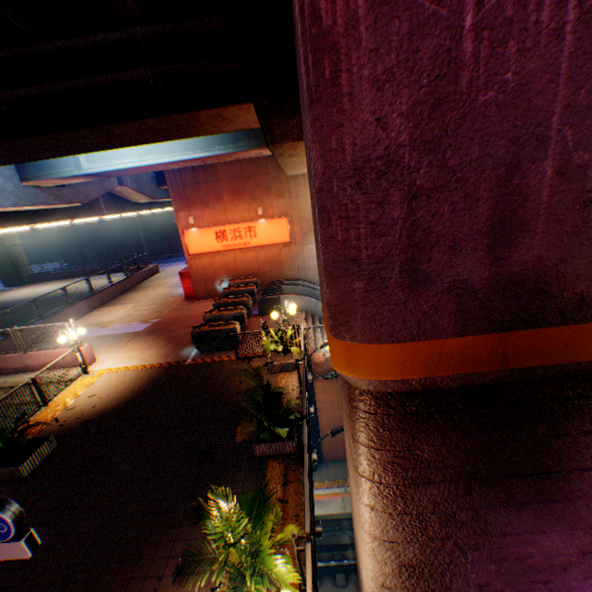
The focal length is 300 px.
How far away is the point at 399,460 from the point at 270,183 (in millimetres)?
17626

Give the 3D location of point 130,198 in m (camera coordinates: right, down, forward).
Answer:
(-11.00, -6.50, 19.72)

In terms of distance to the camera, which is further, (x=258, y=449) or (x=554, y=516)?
(x=258, y=449)

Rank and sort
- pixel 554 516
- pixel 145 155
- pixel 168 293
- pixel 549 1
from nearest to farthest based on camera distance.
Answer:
pixel 549 1, pixel 554 516, pixel 145 155, pixel 168 293

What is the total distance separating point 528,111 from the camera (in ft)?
5.56

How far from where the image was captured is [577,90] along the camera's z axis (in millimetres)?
1658

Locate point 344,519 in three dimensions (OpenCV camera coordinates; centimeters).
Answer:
(199, 916, 1213)

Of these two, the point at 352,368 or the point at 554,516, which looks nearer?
the point at 352,368

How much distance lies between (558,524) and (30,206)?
16.0 meters

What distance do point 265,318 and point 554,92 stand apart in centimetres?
1457

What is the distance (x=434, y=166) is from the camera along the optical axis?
1794 millimetres

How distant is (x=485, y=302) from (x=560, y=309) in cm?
54

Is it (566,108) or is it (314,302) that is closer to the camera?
(566,108)

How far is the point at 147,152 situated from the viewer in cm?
1053

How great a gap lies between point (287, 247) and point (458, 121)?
17763mm

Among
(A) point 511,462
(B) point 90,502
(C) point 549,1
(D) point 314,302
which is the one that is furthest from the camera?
(D) point 314,302

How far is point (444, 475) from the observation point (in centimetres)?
270

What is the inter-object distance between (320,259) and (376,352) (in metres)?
0.85

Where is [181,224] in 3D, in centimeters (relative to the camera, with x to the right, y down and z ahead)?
(-728, -457, 1886)

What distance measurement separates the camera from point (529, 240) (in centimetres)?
193

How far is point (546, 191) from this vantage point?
1835 mm

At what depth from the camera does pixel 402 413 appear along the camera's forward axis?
248cm

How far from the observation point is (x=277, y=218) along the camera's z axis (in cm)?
1850
